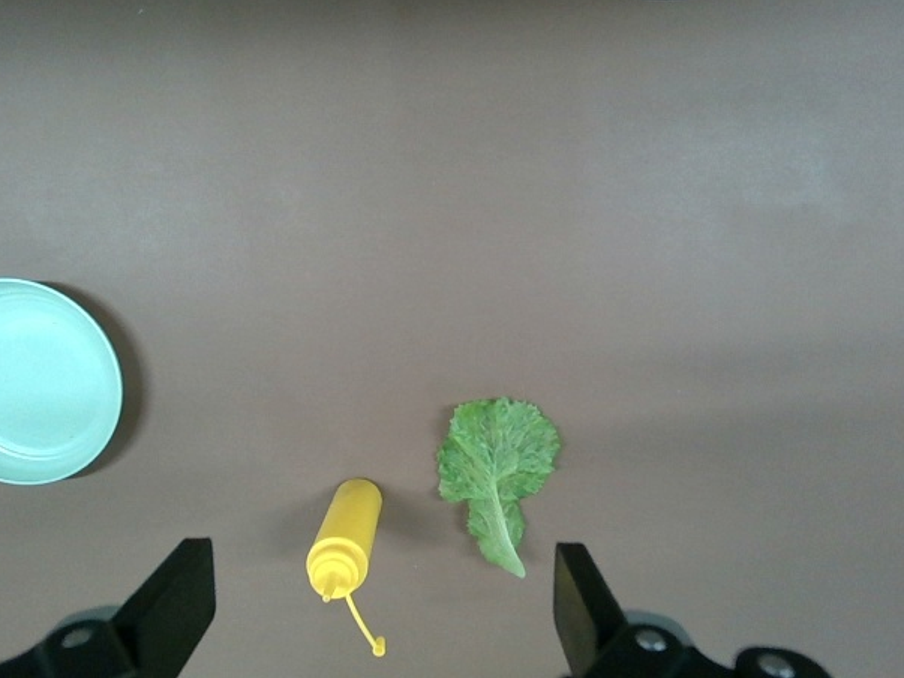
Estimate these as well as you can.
### Would a hand coming straight in from the right edge of the frame pass the yellow squeeze bottle near x=339, y=558's horizontal position before reaching the lettuce leaf's?
No.

### In the image, which direction should the lettuce leaf be nudged to increase its distance from the yellow squeeze bottle near x=339, y=558, right or left?
Right.

### Zoomed in at the bottom of this image and scrolling up, which of the yellow squeeze bottle near x=339, y=558 or the lettuce leaf comes into view first?
The yellow squeeze bottle.

